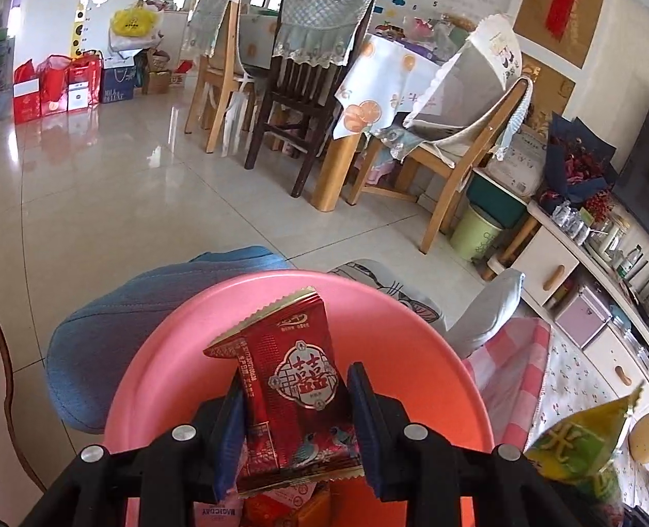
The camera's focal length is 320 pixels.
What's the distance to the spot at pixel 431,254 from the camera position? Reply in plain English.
Looking through the camera, the spot at pixel 431,254 is about 142 centimetres away.

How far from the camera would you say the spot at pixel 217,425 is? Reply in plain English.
The spot at pixel 217,425 appears at a camera distance of 8 centimetres.

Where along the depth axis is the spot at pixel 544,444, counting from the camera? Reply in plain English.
The camera sees the spot at pixel 544,444 at a depth of 22 centimetres.

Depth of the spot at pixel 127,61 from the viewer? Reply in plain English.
From the lens, the spot at pixel 127,61 is about 190 centimetres away.

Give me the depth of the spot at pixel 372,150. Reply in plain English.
The distance from the camera to the spot at pixel 372,150 comes out to 134 centimetres.

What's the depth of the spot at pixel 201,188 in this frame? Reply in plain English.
As far as I can tell, the spot at pixel 201,188 is 126 centimetres from the camera.

